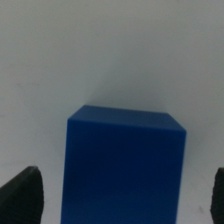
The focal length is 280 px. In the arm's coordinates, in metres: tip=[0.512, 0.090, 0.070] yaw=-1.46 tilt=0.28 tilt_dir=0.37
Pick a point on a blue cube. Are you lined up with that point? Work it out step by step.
Blue cube: pixel (124, 163)
Going straight down, the gripper lands at: (129, 171)
Error right in the picture ≈ -0.003 m
Error up in the picture ≈ 0.004 m
Picture right, in the arm's axes = (cos(yaw), sin(yaw)) = (cos(-1.46), sin(-1.46)) = (0.111, -0.994)
Picture up, in the arm's axes = (-sin(yaw), cos(yaw)) = (0.994, 0.111)
Move = error right × picture right + error up × picture up = -0.003 × (0.111, -0.994) + 0.004 × (0.994, 0.111) = (0.004, 0.003) m
Target = tip + move = (0.512, 0.090) + (0.004, 0.003) = (0.516, 0.093) m
Length of the move = √(0.004² + 0.003²) = 0.005 m
Lined up (within 0.02 m)? 0.005 < 0.02, so yes
